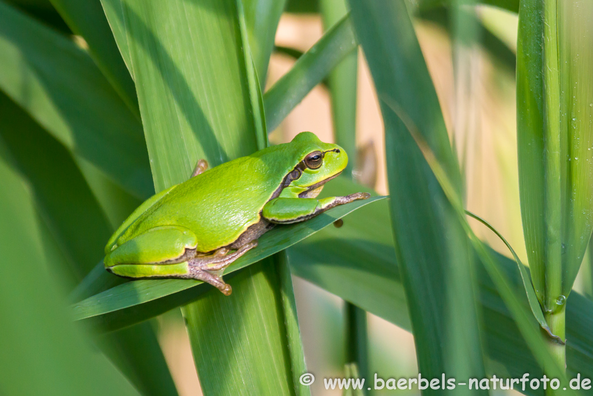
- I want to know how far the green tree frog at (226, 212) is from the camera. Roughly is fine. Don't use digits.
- Sixty-nine millimetres
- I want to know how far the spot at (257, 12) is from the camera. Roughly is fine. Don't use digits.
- Sixty millimetres
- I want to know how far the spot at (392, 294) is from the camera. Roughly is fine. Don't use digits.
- Sixty-two millimetres
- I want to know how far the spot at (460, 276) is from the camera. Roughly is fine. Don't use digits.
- Thirty-four millimetres
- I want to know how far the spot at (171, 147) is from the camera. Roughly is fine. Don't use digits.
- Sixty millimetres
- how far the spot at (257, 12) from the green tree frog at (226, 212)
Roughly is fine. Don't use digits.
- Twenty-nine millimetres
